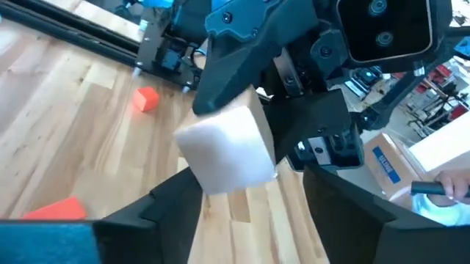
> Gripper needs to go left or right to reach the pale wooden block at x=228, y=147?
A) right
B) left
B
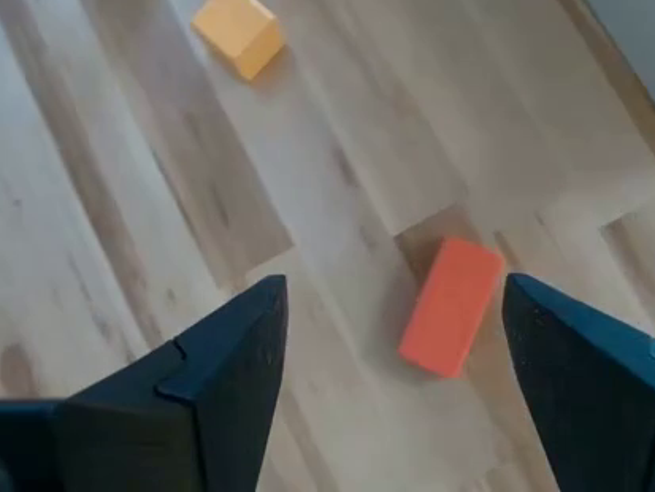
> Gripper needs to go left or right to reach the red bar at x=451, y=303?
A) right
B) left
A
